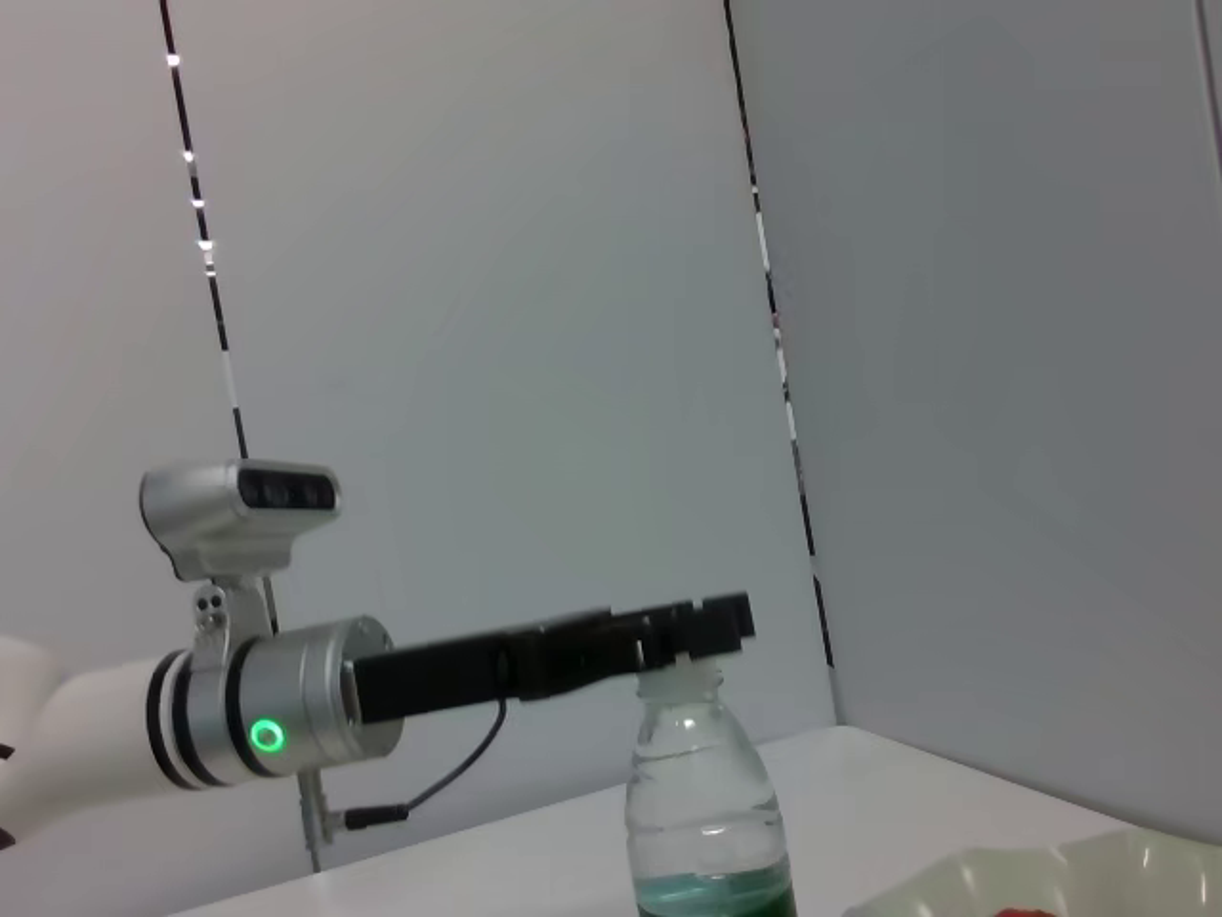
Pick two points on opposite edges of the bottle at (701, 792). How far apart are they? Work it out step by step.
Physical size ≈ 5.7 cm
Edge pixels: (624, 802), (772, 783)
Size in the image = sqrt((772 - 624)^2 + (802 - 783)^2) = 149 px
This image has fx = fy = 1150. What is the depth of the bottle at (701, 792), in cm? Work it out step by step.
Depth = focal length * physical size / size in the image = 1150 * 5.7 / 149 = 44.0 cm
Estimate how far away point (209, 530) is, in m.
0.436
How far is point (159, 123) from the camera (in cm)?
77.1
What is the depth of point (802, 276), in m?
0.870
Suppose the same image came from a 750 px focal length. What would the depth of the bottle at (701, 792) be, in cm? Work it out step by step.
Depth = focal length * physical size / size in the image = 750 * 5.7 / 149 = 28.7 cm
